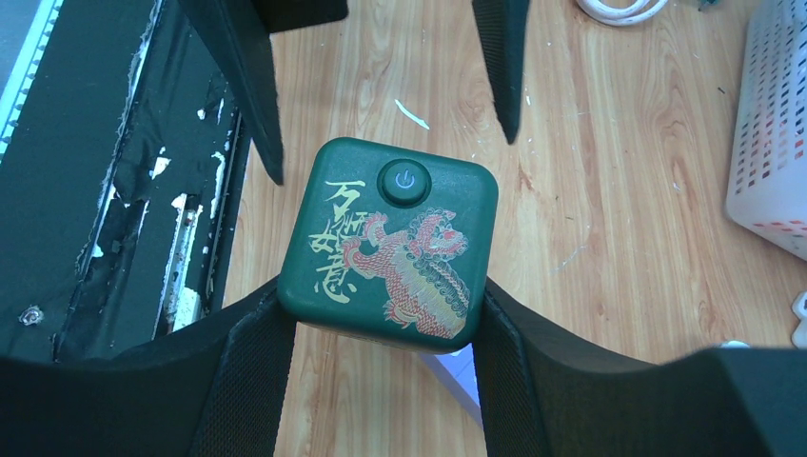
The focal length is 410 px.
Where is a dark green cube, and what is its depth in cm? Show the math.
Location: (384, 270)
Opposite edges: (295, 226), (487, 265)
Size in pixels = √((487 − 295)² + (265 − 226)²) = 196 px
Actual size ≈ 5.4 cm
Depth = focal length × actual size / size in pixels = 410 × 5.4 / 196 = 11.3 cm
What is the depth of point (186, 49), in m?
0.280
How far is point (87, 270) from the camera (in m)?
0.224
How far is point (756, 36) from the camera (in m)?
0.415
